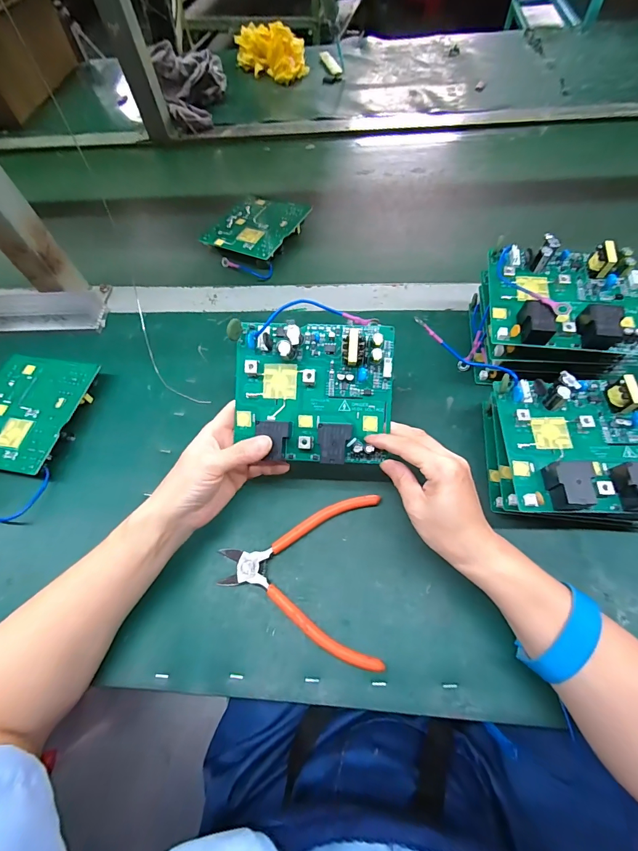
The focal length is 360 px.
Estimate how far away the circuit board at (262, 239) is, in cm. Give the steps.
Edge pixels: (200, 240), (309, 207)
Actual size across the view ≈ 16.6 cm
Apparent size = sqrt((309 - 200)^2 + (240 - 207)^2) = 114 px
Depth = focal length * actual size / apparent size = 360 * 16.6 / 114 = 52.4 cm
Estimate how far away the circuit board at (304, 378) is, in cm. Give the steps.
Edge pixels: (235, 384), (393, 384)
Actual size across the view ≈ 12.8 cm
Apparent size = 393 - 235 = 158 px
Depth = focal length * actual size / apparent size = 360 * 12.8 / 158 = 29.2 cm
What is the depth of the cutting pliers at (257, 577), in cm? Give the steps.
Edge pixels: (364, 495), (363, 670)
Actual size across the view ≈ 14.7 cm
Apparent size = sqrt((364 - 363)^2 + (670 - 495)^2) = 175 px
Depth = focal length * actual size / apparent size = 360 * 14.7 / 175 = 30.2 cm
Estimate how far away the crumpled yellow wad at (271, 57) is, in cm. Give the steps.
Edge pixels: (236, 55), (305, 55)
Actual size across the view ≈ 14.9 cm
Apparent size = 305 - 236 = 69 px
Depth = focal length * actual size / apparent size = 360 * 14.9 / 69 = 77.7 cm
